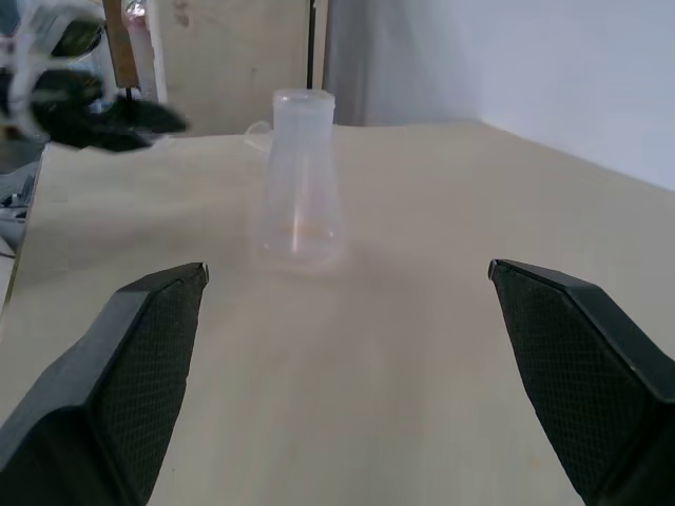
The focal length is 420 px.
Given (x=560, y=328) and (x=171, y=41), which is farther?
(x=171, y=41)

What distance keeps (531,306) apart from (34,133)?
367 mm

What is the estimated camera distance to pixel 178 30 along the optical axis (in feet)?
3.149

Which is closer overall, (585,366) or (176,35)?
(585,366)

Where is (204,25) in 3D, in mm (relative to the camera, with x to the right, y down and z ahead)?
(-303, -536, 978)

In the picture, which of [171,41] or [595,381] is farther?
[171,41]

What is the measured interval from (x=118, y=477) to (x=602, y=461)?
74 mm

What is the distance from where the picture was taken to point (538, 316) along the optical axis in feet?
0.263

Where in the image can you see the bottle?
(302, 179)

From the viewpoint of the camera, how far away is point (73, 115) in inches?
12.63

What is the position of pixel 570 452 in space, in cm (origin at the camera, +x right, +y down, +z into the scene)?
(4.1, 3.5, 7.1)

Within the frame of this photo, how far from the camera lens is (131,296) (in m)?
0.074

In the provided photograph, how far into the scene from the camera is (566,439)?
72 millimetres

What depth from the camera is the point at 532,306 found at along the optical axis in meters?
0.083

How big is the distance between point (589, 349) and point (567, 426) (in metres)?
0.015

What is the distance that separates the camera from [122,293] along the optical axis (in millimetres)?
75

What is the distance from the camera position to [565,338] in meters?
0.071

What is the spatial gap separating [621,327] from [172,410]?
7.9cm
